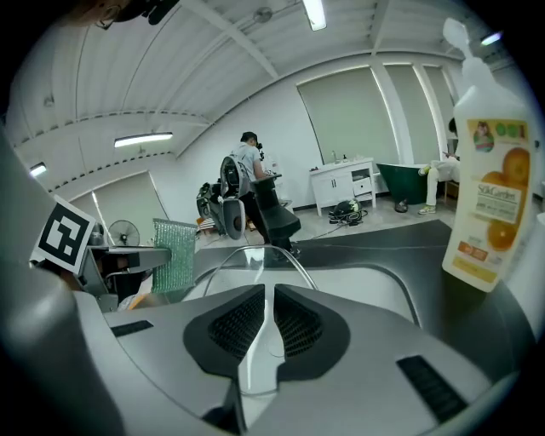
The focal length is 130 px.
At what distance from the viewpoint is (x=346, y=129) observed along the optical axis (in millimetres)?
1769

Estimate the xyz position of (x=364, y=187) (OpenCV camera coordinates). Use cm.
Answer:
(146.3, -50.5, 168.2)

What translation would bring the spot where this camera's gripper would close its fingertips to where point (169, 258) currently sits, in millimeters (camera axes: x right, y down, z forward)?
(-161, 10, 70)

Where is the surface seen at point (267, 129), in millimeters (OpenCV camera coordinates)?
(-42, -1755, 2177)

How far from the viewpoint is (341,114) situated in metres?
1.67

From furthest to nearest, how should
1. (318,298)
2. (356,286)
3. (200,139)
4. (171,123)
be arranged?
(200,139)
(171,123)
(356,286)
(318,298)

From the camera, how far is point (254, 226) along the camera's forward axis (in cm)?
249.9

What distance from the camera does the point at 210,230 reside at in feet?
10.34

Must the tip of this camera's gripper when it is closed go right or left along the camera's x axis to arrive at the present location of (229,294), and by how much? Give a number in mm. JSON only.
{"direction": "left", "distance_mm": 23}

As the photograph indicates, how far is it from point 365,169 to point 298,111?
5.061 ft

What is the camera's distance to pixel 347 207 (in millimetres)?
1660

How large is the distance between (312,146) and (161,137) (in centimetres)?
279.4

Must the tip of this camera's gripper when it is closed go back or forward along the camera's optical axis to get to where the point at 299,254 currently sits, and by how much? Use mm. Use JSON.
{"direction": "forward", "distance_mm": 168}

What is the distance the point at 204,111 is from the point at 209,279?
3.23 m

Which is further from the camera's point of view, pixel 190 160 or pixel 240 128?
pixel 190 160

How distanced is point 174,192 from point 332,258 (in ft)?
13.90

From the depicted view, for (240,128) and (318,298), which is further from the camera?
(240,128)

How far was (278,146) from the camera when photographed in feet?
7.40

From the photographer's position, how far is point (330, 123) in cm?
181.3

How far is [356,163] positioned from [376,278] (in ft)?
6.66

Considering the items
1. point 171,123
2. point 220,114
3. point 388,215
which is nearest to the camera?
point 388,215

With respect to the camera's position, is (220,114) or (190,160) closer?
(220,114)

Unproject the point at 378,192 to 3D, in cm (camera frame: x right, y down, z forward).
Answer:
(189.8, -49.9, 182.2)

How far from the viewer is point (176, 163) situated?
320.6cm

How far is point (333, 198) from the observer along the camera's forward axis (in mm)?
1941

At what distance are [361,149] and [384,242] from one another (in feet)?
8.18

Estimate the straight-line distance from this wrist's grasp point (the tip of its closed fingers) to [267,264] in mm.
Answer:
168
